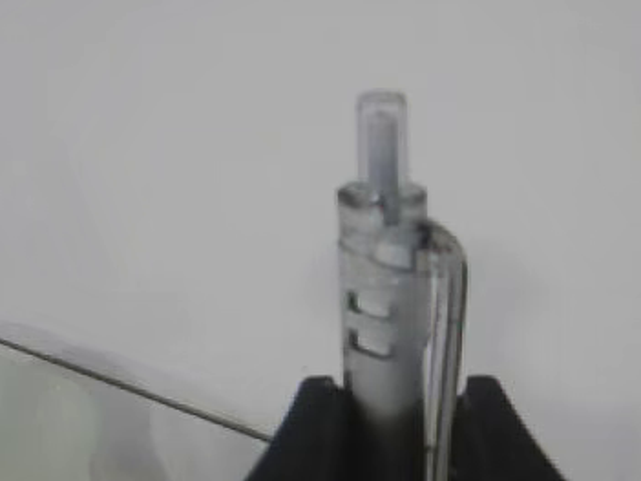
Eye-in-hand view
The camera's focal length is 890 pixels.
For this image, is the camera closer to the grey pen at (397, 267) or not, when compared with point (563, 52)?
Yes.
